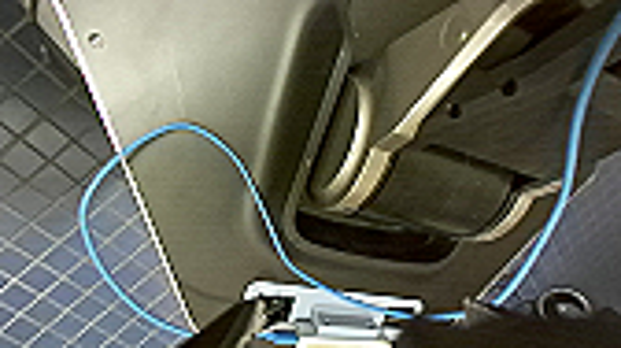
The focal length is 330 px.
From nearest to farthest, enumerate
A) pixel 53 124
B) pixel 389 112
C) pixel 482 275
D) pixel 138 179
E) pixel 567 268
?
1. pixel 389 112
2. pixel 138 179
3. pixel 482 275
4. pixel 53 124
5. pixel 567 268

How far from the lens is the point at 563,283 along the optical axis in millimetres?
1071

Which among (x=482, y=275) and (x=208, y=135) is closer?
(x=208, y=135)

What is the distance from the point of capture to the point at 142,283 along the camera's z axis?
641mm

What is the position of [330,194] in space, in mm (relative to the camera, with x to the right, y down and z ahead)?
(20, 9, 261)

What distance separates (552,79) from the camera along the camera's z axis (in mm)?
164

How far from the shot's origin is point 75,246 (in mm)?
584

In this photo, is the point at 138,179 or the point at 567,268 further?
the point at 567,268

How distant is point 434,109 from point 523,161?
7.4cm

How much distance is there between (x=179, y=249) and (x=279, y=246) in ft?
0.29

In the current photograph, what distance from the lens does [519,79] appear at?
0.17 m

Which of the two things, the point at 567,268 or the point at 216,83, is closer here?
the point at 216,83

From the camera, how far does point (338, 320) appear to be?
34.9cm

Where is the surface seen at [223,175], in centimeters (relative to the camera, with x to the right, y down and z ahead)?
(-7.3, -0.7, 29.3)

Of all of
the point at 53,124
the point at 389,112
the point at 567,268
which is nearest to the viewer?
the point at 389,112

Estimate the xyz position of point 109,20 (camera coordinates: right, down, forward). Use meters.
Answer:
(-0.146, -0.121, 0.244)

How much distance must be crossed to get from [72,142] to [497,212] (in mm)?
607

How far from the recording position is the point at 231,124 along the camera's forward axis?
0.29 meters

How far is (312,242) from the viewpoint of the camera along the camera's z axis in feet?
1.02

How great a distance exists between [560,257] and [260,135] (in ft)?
3.73

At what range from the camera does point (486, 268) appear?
1.399 feet

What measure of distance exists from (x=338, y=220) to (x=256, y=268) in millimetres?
109

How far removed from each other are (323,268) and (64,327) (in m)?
0.58
